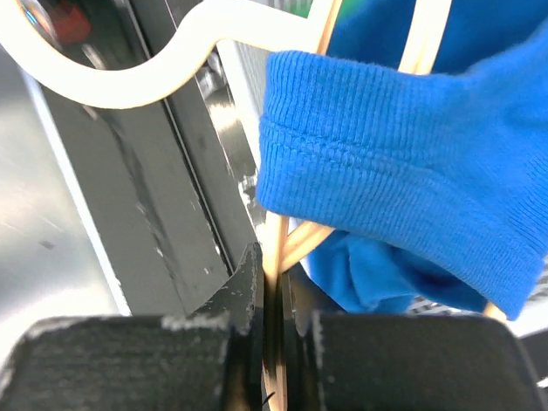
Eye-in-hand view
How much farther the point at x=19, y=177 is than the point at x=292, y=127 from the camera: 29.0 centimeters.
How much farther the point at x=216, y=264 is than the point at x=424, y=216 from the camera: 26.8 centimeters.
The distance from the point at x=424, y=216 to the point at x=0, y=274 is 45.6 centimeters.
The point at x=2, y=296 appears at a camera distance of 38.4 centimeters.
